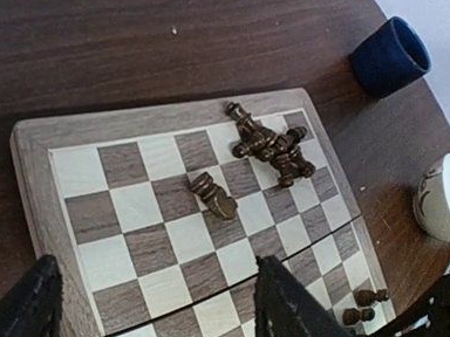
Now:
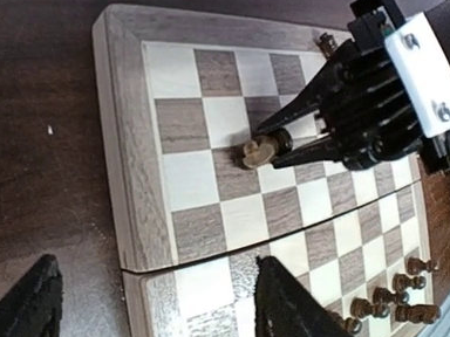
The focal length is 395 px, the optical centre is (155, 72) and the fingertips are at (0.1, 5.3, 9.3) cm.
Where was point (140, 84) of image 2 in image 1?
[50, 188]
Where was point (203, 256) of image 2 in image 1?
[127, 326]
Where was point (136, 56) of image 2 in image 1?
[44, 164]
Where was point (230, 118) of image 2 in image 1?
[138, 203]
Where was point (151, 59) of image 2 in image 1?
[58, 164]
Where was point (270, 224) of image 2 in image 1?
[191, 289]
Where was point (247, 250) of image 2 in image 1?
[171, 316]
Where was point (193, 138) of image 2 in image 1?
[104, 227]
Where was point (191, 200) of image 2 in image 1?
[109, 280]
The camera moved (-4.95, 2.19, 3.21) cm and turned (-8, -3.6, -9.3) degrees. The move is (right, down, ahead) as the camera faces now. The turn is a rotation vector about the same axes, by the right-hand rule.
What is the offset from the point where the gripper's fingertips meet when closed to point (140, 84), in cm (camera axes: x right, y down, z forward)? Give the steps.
In image 1: (50, 188)
Lens distortion: too large to triangulate
Depth by eye ≈ 20.7 cm
Right of the camera = (x - centre x) · depth / focal length = (140 - 155) · 20.7 / 395 = -0.8 cm
Down from the camera = (y - centre y) · depth / focal length = (84 - 72) · 20.7 / 395 = 0.6 cm
Offset = (right, down, depth) - fingertips = (-0.8, 0.6, 20.7) - (0.1, 5.3, 9.3) = (-0.9, -4.7, 11.4) cm
If I closed now, would that point be between the fingertips? no
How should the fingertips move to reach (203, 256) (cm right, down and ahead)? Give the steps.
In image 1: (127, 326)
Lens distortion: too large to triangulate
Depth by eye ≈ 19.0 cm
Right of the camera ≈ 2.5 cm
Down from the camera ≈ 9.6 cm
Offset = (right, down, depth) - fingertips = (2.5, 9.6, 19.0) - (0.1, 5.3, 9.3) = (2.4, 4.3, 9.7) cm
If I closed now, would that point be between the fingertips? no
